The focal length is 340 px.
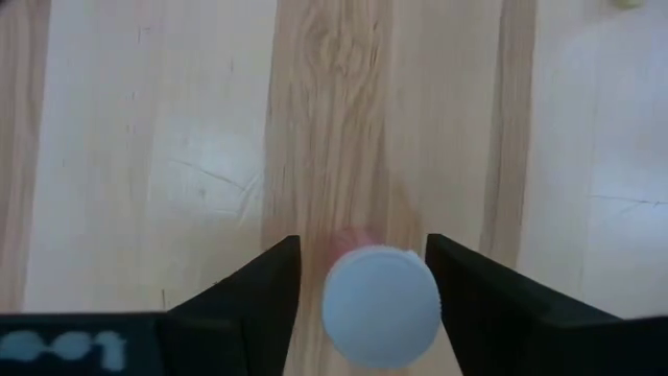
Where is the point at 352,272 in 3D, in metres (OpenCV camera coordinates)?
(0.004, 0.021, 0.088)

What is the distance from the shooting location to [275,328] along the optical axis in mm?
75

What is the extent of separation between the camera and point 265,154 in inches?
5.71

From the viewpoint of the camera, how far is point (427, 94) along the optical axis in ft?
0.499

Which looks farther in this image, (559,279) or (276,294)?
(559,279)

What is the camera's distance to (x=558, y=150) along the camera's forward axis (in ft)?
0.515

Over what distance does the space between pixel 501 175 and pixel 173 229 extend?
0.146 meters

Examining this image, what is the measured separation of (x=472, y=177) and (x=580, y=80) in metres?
0.072

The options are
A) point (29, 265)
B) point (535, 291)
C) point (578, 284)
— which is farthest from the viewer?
point (578, 284)

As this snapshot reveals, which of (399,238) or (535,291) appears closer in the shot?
(535,291)

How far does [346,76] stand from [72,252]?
136mm

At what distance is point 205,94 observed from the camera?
0.143m

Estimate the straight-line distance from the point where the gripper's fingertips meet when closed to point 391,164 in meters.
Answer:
0.053

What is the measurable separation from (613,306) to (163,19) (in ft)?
0.789

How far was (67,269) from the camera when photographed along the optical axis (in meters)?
0.137

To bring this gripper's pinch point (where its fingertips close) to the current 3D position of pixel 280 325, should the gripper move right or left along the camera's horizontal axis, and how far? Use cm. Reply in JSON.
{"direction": "left", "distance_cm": 2.3}

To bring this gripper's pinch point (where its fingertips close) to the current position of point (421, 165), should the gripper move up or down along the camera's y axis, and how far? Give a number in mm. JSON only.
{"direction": "up", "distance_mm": 31}

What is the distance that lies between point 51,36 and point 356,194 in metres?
0.143

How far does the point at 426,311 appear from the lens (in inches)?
3.54

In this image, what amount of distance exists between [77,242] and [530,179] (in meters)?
0.199

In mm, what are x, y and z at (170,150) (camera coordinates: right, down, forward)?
(-70, -17, 141)

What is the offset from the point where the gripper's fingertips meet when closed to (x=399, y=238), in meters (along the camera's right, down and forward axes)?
(0.017, 0.001, 0.039)

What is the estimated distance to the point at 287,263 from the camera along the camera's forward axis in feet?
0.277

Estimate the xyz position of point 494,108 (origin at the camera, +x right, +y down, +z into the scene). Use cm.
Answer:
(7.2, -3.9, 15.5)

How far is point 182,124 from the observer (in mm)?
142

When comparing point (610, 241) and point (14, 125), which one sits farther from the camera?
point (610, 241)

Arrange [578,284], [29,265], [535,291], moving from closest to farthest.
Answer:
[535,291], [29,265], [578,284]
